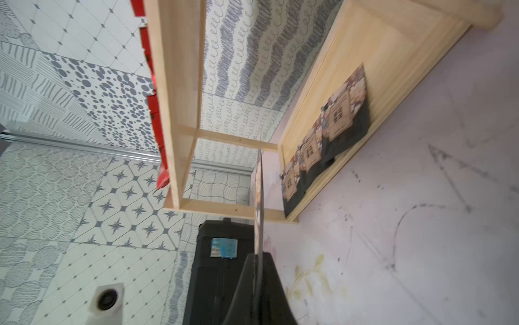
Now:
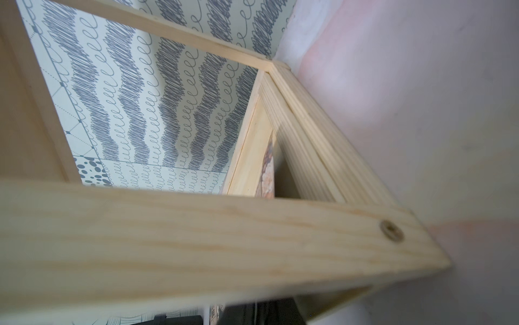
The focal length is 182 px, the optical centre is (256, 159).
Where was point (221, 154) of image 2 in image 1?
[285, 90]
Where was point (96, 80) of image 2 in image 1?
[209, 10]
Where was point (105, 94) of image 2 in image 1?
[211, 24]
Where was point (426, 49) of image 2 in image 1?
out of view
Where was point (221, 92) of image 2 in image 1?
[300, 22]
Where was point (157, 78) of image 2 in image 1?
[253, 8]
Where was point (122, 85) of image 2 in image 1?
[226, 15]
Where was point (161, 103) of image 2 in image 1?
[250, 33]
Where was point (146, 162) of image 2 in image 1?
[223, 95]
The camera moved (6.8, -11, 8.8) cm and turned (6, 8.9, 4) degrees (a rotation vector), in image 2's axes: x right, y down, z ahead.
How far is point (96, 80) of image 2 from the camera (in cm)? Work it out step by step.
Match in image 1: (209, 10)
Lens distortion: small, but non-square pixels can throw off triangulation
Estimated depth: about 25.5 cm
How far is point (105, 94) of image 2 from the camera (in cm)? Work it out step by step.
Match in image 1: (211, 24)
Lens distortion: small, but non-square pixels can throw off triangulation
Estimated depth: about 27.3 cm
